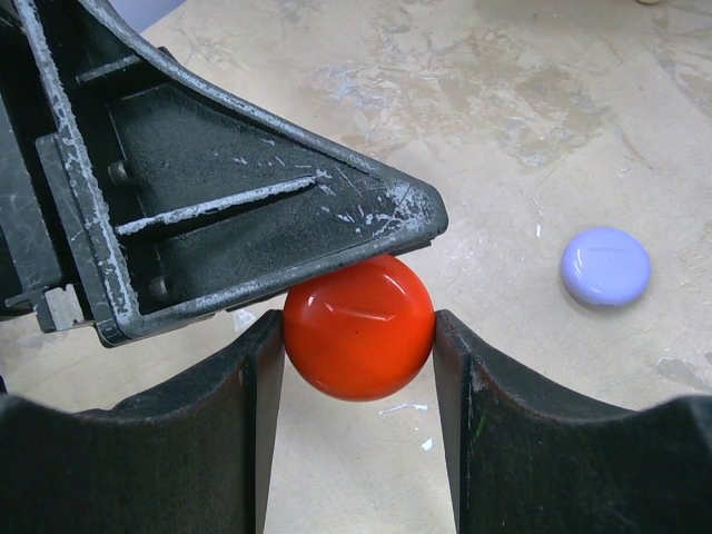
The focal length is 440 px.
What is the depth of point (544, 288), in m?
0.281
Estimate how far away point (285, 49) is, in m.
0.400
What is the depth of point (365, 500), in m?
0.258
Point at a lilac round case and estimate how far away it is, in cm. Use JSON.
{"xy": [604, 260], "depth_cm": 25.9}
